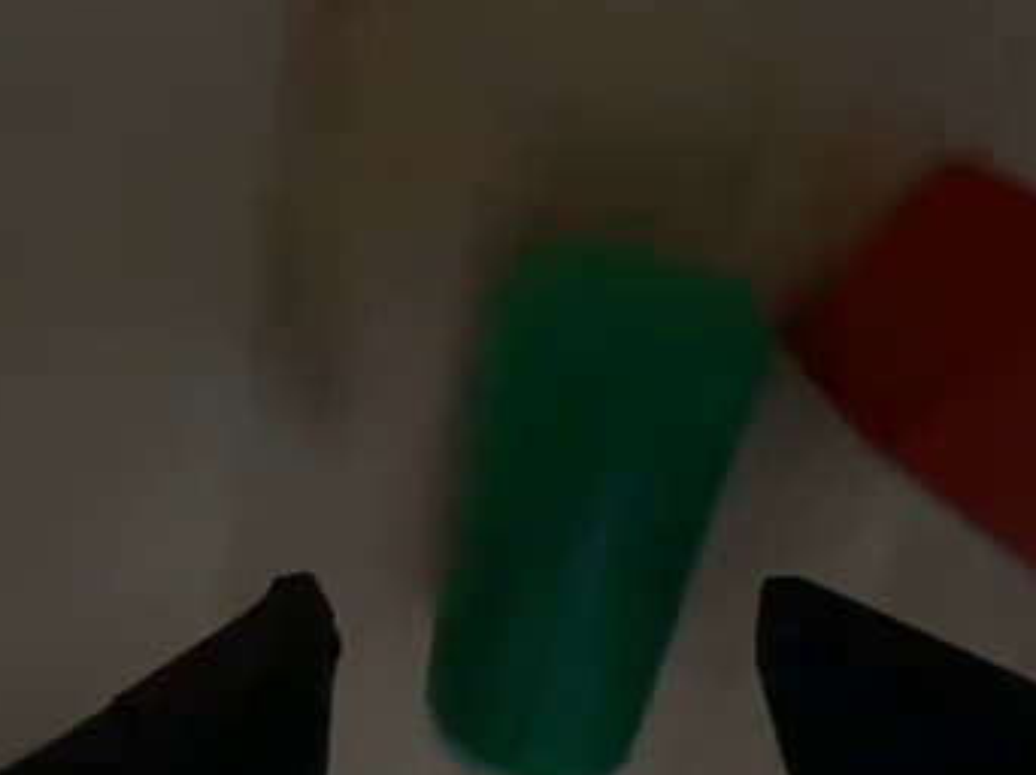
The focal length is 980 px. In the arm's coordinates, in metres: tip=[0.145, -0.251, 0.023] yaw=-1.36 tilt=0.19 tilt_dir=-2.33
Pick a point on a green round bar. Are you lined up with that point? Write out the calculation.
Green round bar: pixel (589, 510)
Spot straight below the gripper: (558, 616)
Error right in the picture ≈ 0.003 m
Error up in the picture ≈ 0.014 m
Picture right, in the arm's axes = (cos(yaw), sin(yaw)) = (cos(-1.36), sin(-1.36)) = (0.209, -0.978)
Picture up, in the arm's axes = (-sin(yaw), cos(yaw)) = (0.978, 0.209)
Move = error right × picture right + error up × picture up = 0.003 × (0.209, -0.978) + 0.014 × (0.978, 0.209) = (0.014, 0.000) m
Goal = tip + move = (0.145, -0.251) + (0.014, 0.000) = (0.159, -0.251) m
Length of the move = √(0.014² + 0.000²) = 0.014 m
Lined up (within 0.02 m)? 0.014 < 0.02, so yes
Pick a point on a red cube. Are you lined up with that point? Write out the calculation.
Red cube: pixel (1022, 355)
Spot straight below the gripper: (558, 616)
Error right in the picture ≈ 0.049 m
Error up in the picture ≈ 0.028 m
Picture right, in the arm's axes = (cos(yaw), sin(yaw)) = (cos(-1.36), sin(-1.36)) = (0.209, -0.978)
Picture up, in the arm's axes = (-sin(yaw), cos(yaw)) = (0.978, 0.209)
Move = error right × picture right + error up × picture up = 0.049 × (0.209, -0.978) + 0.028 × (0.978, 0.209) = (0.038, -0.042) m
Goal = tip + move = (0.145, -0.251) + (0.038, -0.042) = (0.183, -0.293) m
Length of the move = √(0.038² + (-0.042)²) = 0.057 m
Lined up (within 0.02 m)? 0.057 ≥ 0.02, so no
